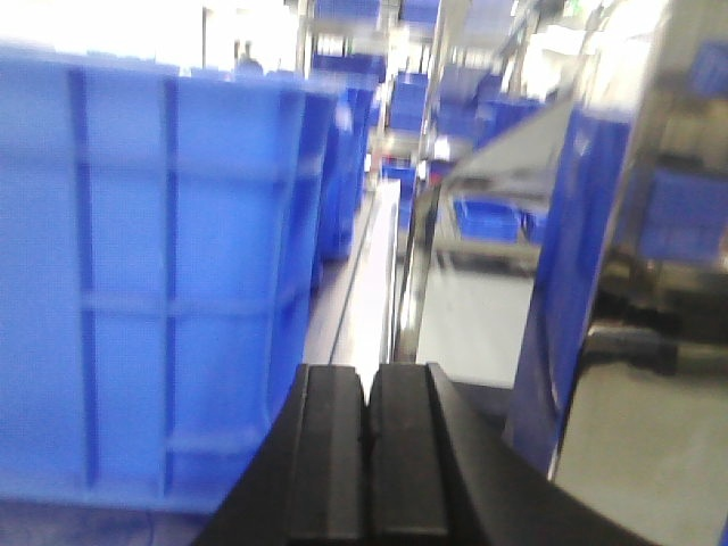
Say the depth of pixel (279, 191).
Roughly 0.192 m.
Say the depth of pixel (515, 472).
Roughly 0.077 m.
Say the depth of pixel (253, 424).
Roughly 0.219 m.
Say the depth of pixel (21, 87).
Roughly 0.172 m.
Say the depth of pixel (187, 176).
Roughly 0.184 m.
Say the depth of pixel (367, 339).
Roughly 0.412 m.
